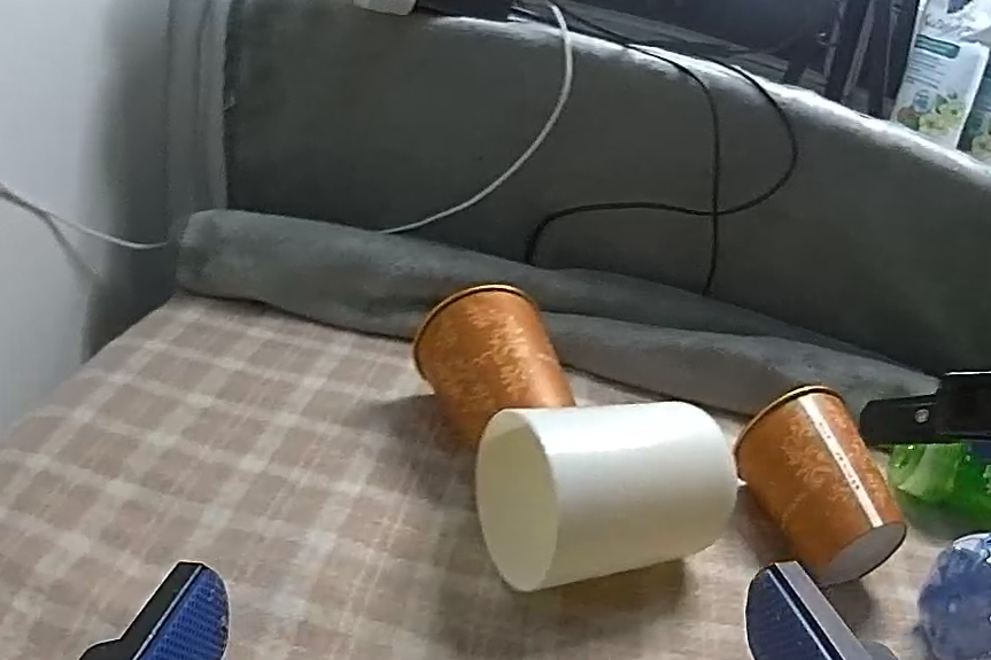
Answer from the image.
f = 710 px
(1) Scanning the photo from the right edge inward, does the white cup at (581, 494) show up earlier than the orange cup at (804, 463)?
Solution: no
(2) Looking through the back of a transparency of this image, is the orange cup at (804, 463) on the left or right of the white cup at (581, 494)?
Solution: left
